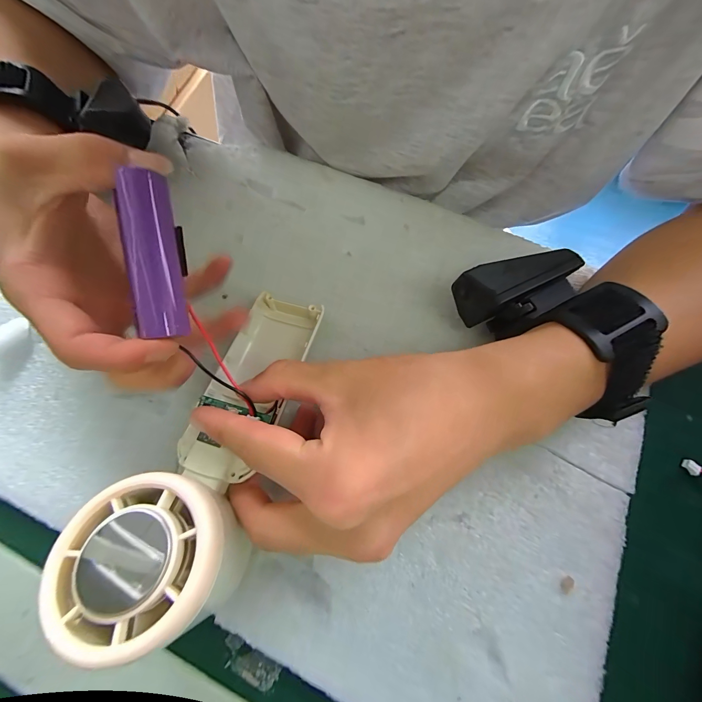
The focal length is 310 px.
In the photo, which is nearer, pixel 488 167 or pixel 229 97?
pixel 488 167

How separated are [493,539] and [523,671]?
51 millimetres

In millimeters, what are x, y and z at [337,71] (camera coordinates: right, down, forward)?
(-7, -150, 166)

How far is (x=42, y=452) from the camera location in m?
0.171

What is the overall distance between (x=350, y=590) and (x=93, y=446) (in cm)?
15.9

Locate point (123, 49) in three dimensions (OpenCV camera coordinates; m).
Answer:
(-0.165, -0.218, 0.225)

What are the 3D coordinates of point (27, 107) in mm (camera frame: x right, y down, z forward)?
(-186, -140, 179)

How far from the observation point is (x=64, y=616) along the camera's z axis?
9.9cm

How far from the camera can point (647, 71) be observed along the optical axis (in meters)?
0.152

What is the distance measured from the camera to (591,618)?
0.479ft

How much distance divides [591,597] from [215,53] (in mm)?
383

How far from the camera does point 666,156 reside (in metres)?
0.184

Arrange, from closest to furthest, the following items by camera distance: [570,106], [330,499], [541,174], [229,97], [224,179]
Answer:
1. [330,499]
2. [570,106]
3. [541,174]
4. [224,179]
5. [229,97]

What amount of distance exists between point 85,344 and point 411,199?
0.713 feet

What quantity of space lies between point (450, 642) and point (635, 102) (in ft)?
0.901

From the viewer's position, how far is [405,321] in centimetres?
20.1

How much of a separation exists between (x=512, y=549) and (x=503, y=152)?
233 millimetres

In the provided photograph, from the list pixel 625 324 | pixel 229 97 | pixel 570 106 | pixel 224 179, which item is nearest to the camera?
pixel 625 324

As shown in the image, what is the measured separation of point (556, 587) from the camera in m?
0.150

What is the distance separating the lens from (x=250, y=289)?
8.01 inches

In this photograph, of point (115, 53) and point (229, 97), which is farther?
point (229, 97)

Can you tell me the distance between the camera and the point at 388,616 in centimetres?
14.5

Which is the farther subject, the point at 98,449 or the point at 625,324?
the point at 98,449
